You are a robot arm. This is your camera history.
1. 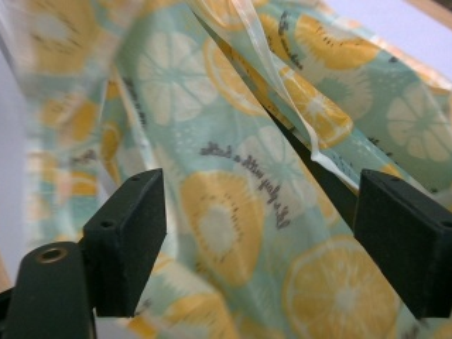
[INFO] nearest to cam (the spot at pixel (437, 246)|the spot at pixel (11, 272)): The spot at pixel (437, 246).
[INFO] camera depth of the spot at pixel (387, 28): 35 centimetres.
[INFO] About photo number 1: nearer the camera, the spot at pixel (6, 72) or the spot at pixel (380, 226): The spot at pixel (380, 226).
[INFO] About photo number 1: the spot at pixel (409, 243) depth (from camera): 7 centimetres.
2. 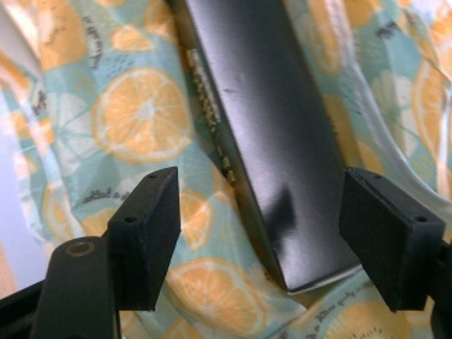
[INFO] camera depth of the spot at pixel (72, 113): 15 centimetres.
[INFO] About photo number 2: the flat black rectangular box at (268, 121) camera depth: 14 centimetres.
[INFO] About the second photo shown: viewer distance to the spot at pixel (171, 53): 17 centimetres.
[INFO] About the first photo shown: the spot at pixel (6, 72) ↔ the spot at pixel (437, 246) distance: 33 centimetres.
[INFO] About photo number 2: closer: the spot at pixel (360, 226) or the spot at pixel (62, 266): The spot at pixel (62, 266).
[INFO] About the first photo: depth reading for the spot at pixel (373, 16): 36 centimetres.
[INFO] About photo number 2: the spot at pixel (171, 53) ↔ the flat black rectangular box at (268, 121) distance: 7 centimetres.
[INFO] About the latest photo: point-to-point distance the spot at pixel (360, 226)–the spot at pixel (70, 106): 14 centimetres.
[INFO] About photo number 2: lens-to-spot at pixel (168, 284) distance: 14 centimetres.
